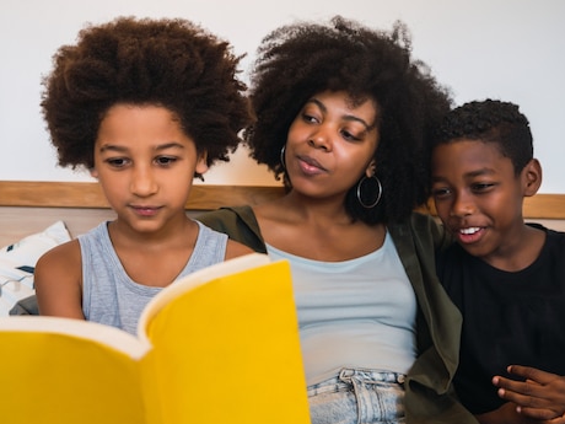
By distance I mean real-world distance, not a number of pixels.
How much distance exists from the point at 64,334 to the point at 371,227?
937 millimetres

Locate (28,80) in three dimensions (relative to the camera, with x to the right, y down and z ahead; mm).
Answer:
(-585, -304, 1605)

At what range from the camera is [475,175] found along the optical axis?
1339mm

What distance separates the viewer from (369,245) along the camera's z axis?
55.7 inches

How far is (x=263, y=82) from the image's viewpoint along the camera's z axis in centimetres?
147

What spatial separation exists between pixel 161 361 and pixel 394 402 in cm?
65

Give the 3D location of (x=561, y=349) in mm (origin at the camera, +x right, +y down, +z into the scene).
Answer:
(504, 249, 1298)

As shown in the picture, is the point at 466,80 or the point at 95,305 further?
the point at 466,80

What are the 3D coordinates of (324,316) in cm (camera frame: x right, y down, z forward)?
(8, 19, 126)

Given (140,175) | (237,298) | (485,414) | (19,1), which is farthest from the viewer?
(19,1)

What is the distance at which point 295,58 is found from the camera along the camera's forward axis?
4.70ft

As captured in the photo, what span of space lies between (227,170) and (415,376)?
0.72 metres

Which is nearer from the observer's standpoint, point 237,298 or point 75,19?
point 237,298

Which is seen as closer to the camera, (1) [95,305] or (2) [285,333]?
(2) [285,333]

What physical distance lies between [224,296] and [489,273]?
0.81m

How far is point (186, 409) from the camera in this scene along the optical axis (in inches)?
27.1

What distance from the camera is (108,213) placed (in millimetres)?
1649

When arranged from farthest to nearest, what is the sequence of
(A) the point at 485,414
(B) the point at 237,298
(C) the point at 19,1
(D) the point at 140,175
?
(C) the point at 19,1 > (A) the point at 485,414 > (D) the point at 140,175 > (B) the point at 237,298

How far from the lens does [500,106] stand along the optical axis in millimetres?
1402

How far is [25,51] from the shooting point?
1593 mm

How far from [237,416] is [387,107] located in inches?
32.7

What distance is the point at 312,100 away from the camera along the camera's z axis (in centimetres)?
136

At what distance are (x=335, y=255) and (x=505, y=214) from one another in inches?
12.8
